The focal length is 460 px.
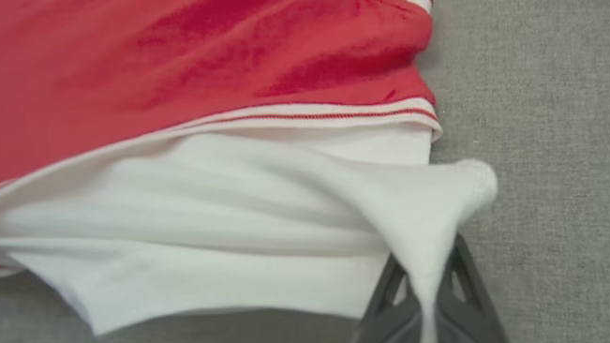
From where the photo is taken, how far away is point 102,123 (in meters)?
0.201

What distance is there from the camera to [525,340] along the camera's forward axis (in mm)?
118

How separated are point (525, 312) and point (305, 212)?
2.76 inches

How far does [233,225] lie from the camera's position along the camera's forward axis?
0.129m

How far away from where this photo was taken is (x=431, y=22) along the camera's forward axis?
195 mm

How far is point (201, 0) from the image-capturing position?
8.99 inches

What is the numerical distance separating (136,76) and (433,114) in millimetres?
129

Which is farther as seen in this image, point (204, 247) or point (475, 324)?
point (204, 247)

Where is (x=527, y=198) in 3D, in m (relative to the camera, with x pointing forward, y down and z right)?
(0.141, 0.008, 0.072)

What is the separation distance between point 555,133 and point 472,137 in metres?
0.030

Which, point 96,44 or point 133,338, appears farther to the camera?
point 96,44

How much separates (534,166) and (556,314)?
0.171 feet

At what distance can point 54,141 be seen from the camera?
0.641 feet

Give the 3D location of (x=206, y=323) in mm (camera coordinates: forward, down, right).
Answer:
(154, 49, -31)

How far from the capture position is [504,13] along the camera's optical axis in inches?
7.94

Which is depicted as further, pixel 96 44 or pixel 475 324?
pixel 96 44

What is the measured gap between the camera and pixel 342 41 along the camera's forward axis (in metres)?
0.192

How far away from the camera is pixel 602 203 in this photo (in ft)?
0.433

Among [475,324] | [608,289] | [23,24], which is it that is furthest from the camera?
[23,24]

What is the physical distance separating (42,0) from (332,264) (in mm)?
240

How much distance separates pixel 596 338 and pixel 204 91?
0.168m

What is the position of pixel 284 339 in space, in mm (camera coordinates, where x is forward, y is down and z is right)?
(143, 52, -7)

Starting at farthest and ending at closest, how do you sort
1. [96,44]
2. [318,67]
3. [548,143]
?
[96,44] → [318,67] → [548,143]
